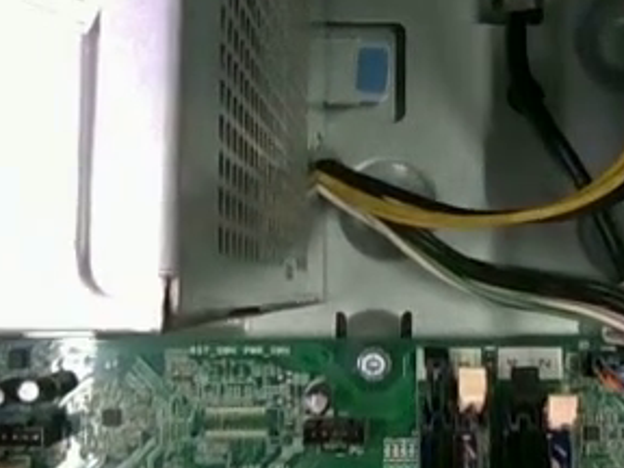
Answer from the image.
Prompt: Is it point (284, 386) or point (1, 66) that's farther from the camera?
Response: point (284, 386)

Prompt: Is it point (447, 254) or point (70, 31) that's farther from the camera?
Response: point (447, 254)

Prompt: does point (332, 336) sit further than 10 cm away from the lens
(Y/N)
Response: Y

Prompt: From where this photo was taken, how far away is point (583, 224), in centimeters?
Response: roughly 22.5 cm

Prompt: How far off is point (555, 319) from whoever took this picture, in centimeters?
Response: roughly 21.9 cm

